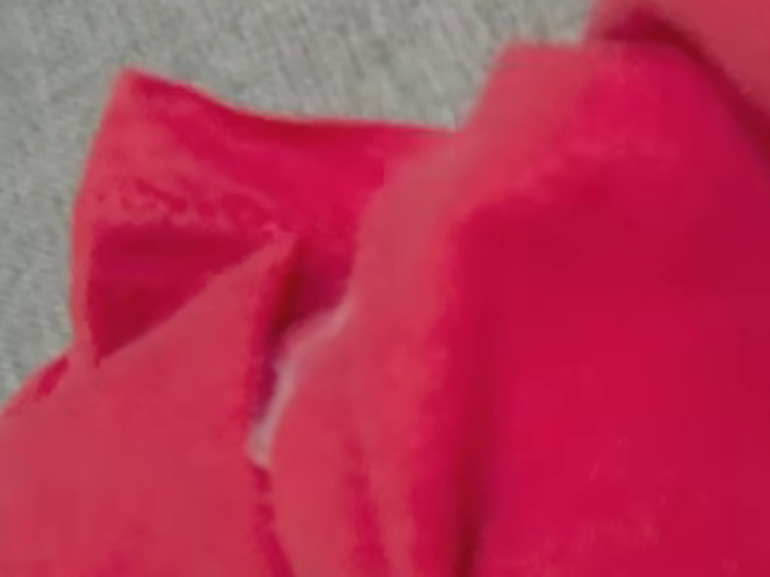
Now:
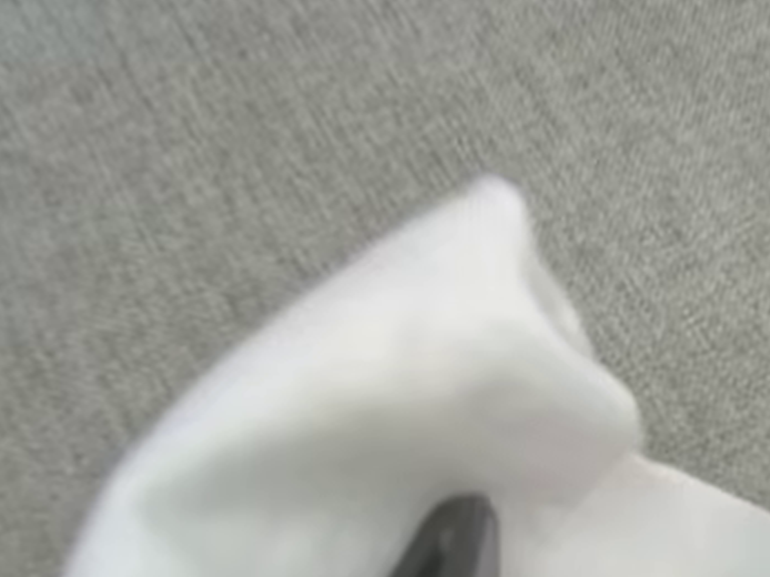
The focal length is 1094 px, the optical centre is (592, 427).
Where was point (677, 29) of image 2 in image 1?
out of view
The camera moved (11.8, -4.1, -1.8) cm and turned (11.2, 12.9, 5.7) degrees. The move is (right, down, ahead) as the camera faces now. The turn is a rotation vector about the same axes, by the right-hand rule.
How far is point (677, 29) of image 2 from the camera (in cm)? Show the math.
Match in image 1: out of view, so can't triangulate
Depth: about 13.8 cm
